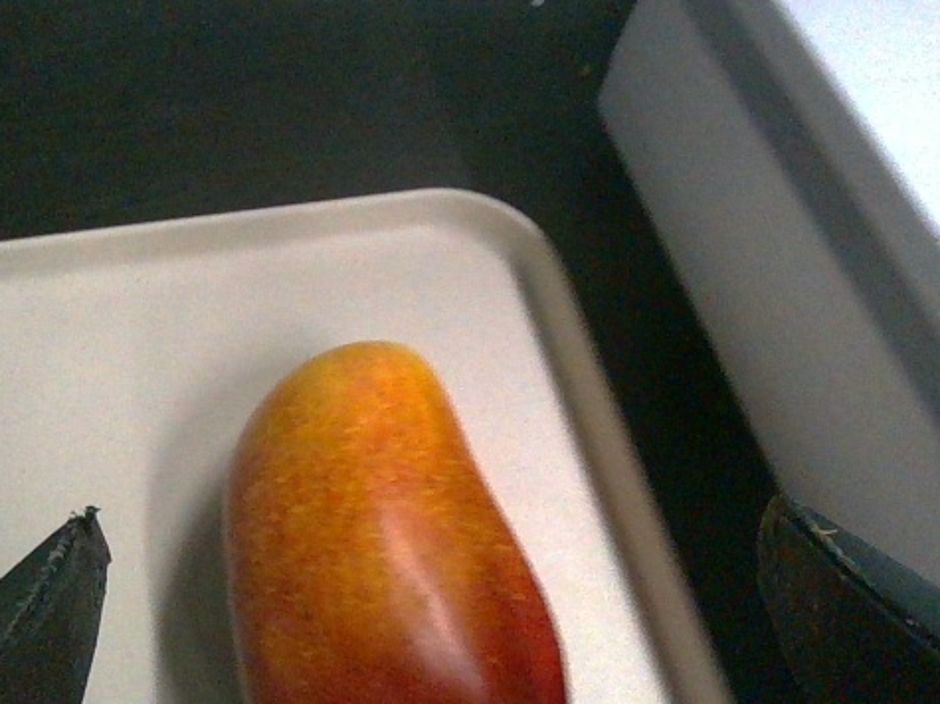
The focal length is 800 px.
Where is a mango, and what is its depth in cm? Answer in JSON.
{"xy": [388, 608], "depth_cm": 13.1}
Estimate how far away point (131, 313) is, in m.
0.23
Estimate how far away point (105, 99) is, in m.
0.27
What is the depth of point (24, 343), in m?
0.22
